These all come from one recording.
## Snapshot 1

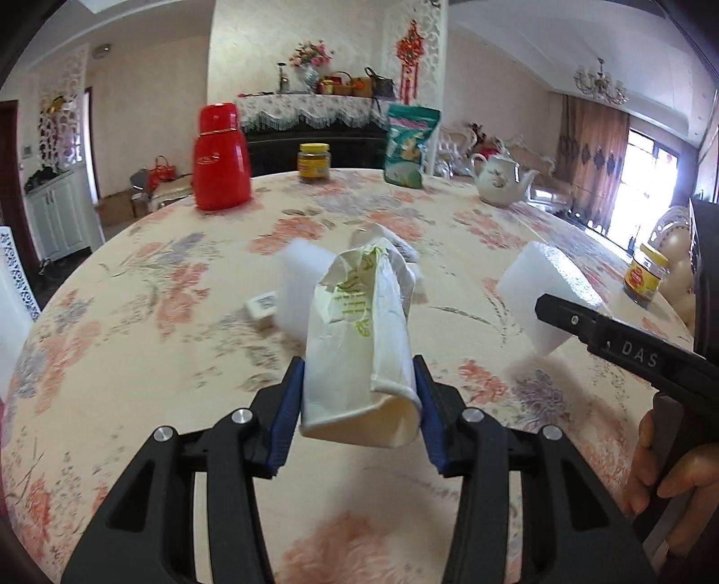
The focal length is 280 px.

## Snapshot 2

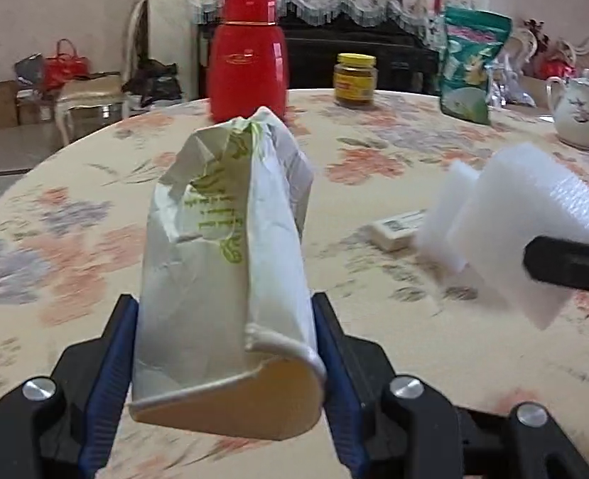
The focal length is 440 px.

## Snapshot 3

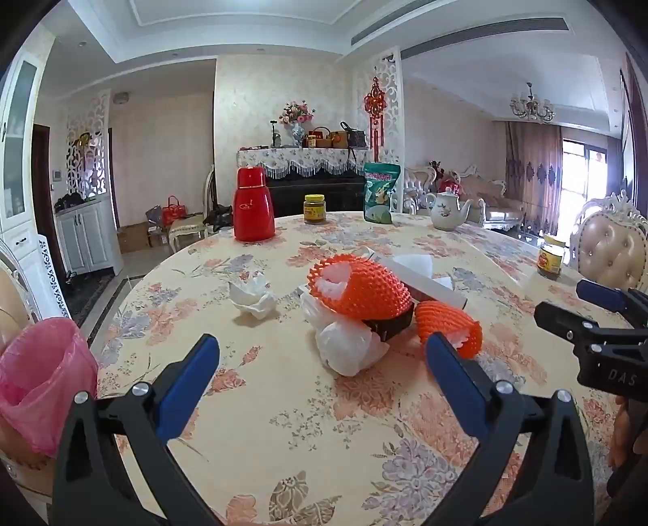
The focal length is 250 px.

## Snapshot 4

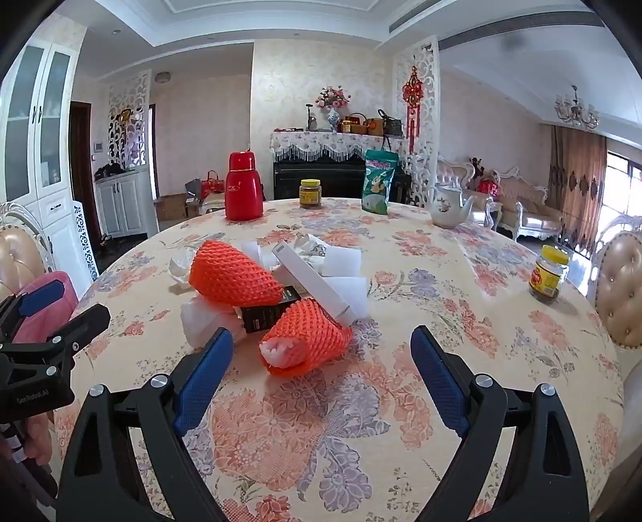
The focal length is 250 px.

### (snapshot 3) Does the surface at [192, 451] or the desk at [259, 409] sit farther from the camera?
the desk at [259, 409]

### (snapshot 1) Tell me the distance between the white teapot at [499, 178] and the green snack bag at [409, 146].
10in

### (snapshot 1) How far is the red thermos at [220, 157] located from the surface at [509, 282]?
22in

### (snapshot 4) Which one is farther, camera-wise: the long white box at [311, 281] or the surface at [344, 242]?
the surface at [344, 242]

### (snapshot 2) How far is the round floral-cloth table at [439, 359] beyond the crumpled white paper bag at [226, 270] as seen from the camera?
6in

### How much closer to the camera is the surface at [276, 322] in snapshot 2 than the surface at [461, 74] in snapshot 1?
100in

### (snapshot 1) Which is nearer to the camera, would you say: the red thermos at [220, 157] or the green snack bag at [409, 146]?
the red thermos

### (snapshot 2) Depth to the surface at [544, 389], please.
9in

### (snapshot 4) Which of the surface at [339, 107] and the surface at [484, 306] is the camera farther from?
the surface at [339, 107]

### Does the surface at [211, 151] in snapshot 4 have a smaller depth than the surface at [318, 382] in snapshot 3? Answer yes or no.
no

